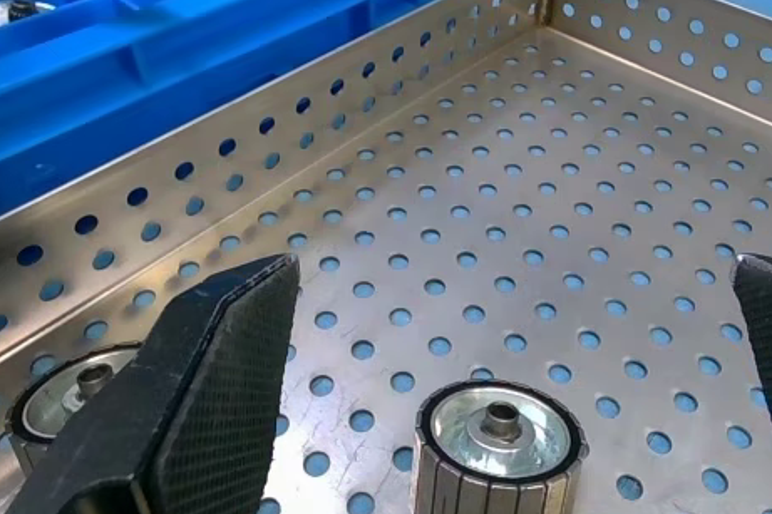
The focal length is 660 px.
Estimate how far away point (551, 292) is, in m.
0.203
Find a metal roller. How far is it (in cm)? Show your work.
Pixel: (501, 447)
Endpoints: (414, 468), (574, 480)
Size in pixels = √((574 − 414)² + (480 − 468)²) = 160 px
Actual size ≈ 3.3 cm
Depth = focal length × actual size / size in pixels = 660 × 3.3 / 160 = 13.6 cm
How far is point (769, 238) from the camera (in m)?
0.224
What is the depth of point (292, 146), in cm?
22.7
